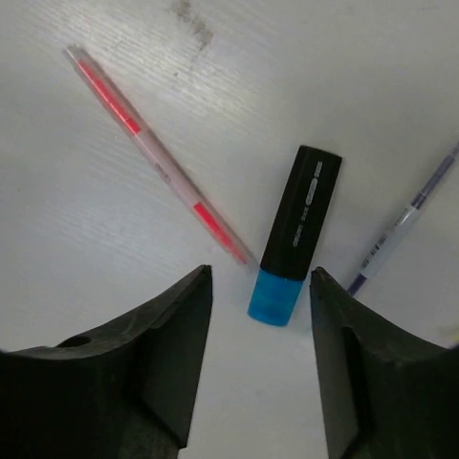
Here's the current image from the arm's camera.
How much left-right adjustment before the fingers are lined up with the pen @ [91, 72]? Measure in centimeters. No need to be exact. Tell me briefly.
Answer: About 9cm to the left, I think.
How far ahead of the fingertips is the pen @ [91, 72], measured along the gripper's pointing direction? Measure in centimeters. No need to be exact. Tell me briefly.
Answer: The pen @ [91, 72]: 10cm.
